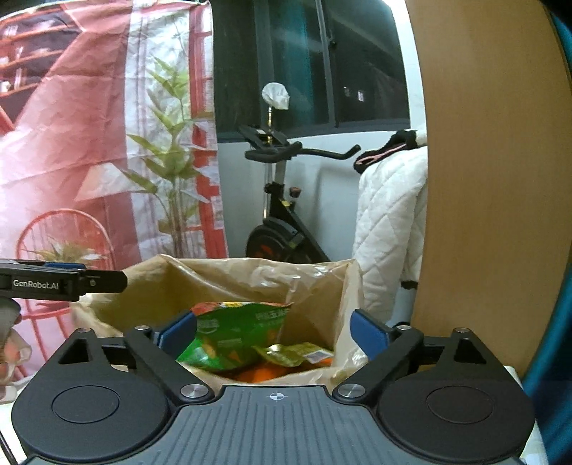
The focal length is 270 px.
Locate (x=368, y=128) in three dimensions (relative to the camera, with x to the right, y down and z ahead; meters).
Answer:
(0.487, -0.657, 1.268)

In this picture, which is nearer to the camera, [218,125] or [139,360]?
[139,360]

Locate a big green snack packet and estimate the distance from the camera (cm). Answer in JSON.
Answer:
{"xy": [232, 336], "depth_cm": 29.0}

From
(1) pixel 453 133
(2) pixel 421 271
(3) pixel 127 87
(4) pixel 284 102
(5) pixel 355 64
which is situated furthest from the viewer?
(4) pixel 284 102

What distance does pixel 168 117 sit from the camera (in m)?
0.947

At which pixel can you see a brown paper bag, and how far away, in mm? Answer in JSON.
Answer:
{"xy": [229, 283], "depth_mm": 389}

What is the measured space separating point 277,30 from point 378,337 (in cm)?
219.4

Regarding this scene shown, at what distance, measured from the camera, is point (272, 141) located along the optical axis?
131.1 centimetres

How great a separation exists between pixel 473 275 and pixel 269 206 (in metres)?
1.093

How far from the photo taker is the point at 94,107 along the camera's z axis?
72.8cm

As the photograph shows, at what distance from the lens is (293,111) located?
1656 millimetres

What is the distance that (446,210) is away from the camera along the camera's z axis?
44.1cm

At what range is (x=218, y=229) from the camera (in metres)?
1.230

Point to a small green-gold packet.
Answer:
(297, 354)

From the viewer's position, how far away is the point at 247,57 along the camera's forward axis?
5.207ft

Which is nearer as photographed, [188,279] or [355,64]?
[188,279]

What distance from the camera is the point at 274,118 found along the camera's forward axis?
168.6cm

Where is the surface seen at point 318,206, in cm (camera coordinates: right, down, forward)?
(22.9, -25.2, 149.7)

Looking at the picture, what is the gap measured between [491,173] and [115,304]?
0.644m

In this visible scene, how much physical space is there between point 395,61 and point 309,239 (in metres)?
1.129
